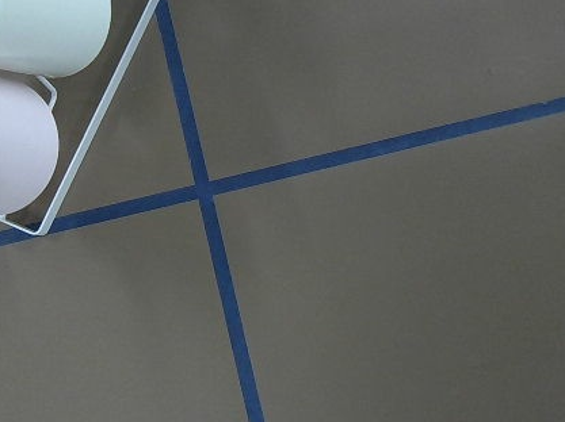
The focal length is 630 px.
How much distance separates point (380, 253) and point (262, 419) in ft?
0.434

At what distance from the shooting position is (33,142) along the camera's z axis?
310 mm

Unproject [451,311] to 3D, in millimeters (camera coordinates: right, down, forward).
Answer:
(110, 65, 416)

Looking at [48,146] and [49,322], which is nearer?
[48,146]

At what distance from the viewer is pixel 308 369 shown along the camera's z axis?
0.412 m

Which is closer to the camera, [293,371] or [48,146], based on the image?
[48,146]

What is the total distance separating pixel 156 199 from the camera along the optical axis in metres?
0.420

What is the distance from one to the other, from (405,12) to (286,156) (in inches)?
5.04

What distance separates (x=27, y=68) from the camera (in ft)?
1.040

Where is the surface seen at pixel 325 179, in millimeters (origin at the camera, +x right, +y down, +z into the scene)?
(29, -21, 422)

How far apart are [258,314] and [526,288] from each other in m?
0.175

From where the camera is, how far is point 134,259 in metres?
0.416

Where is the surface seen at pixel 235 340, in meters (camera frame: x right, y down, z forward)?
(-0.031, 0.085, 0.413)

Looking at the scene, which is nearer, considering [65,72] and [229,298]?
[65,72]

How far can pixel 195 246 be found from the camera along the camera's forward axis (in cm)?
41.7

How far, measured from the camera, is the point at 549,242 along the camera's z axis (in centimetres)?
42.1

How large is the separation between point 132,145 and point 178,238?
0.071 m

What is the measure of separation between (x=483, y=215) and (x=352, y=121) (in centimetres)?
10.6

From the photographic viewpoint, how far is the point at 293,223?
1.377 ft

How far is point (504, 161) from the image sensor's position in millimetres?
425

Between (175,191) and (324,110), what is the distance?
0.375 feet
